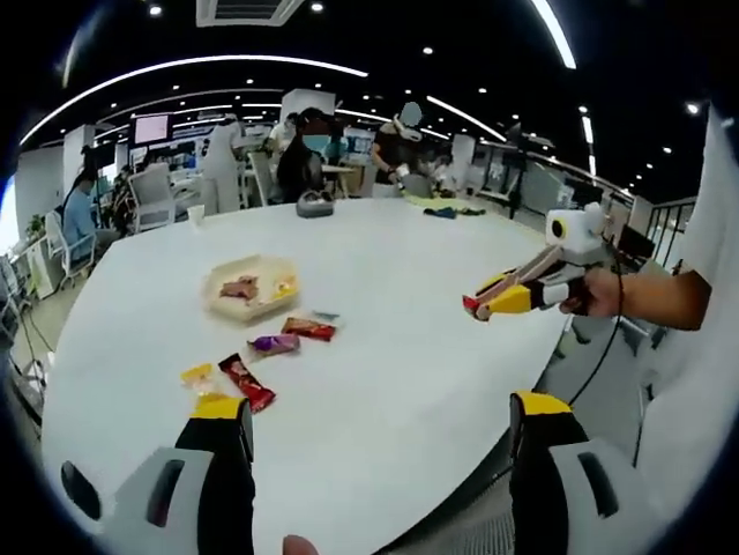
If you measured from the camera, how much farther would the point at column 404, row 90 be than the point at column 405, row 178? I need it in mm. Number only.
Answer:
2522
Camera-to-point at column 282, row 268 range? I need it in mm. Number only.
Answer:
516
Depth-wise, the point at column 184, row 295 or the point at column 232, row 131: which comes first?
Answer:
point at column 184, row 295
What's the distance to the point at column 269, row 458 from the camera position? I need it in mm. Number only.
Answer:
201
camera to the point at column 316, row 133 distance pls
I need it in mm. Number only.
Answer:
1191
Distance from the point at column 405, row 178 to the point at column 282, row 268? I need it in mm. Number only.
Answer:
1215
How far is the point at column 184, row 295 located from the point at column 404, row 90? I need it in mm. Number only.
Answer:
5545
